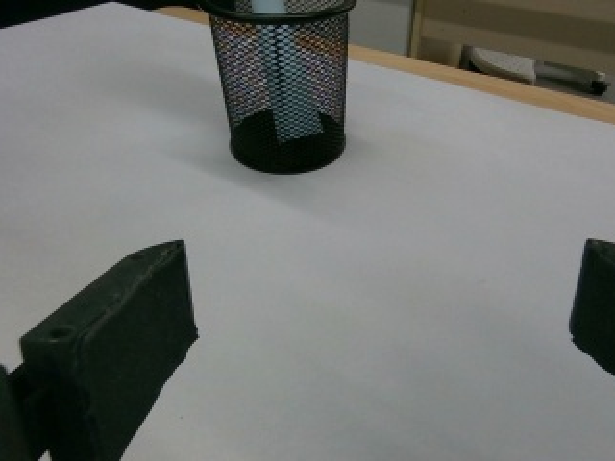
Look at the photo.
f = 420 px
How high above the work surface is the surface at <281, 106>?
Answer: 1.8 inches
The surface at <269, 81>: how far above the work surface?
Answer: 2.4 inches
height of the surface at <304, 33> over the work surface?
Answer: 3.4 inches
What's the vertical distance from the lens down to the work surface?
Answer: 6.2 inches
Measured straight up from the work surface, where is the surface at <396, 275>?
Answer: 0.0 inches
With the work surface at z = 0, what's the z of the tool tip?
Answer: 3.1 inches
